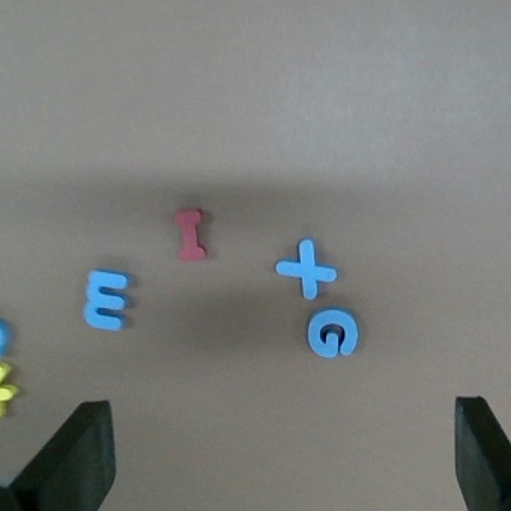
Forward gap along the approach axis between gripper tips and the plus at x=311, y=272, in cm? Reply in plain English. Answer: In the gripper's forward direction, the gap from the tips to the plus at x=311, y=272 measures 20.0cm.
